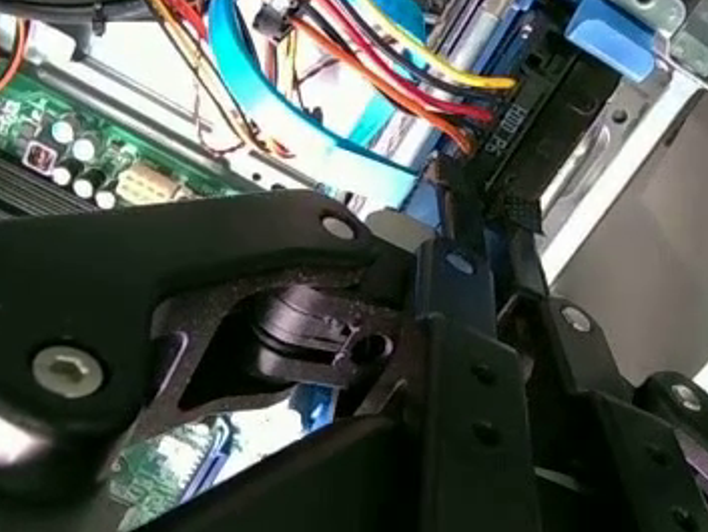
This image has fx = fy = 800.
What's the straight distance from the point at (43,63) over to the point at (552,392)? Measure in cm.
27.8cm
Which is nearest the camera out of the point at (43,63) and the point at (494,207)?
The point at (494,207)
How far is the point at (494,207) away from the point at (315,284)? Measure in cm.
6.6cm
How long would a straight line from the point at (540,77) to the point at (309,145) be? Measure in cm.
4.8cm
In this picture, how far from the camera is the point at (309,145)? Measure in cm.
15.8cm
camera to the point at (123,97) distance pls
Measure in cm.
32.6cm
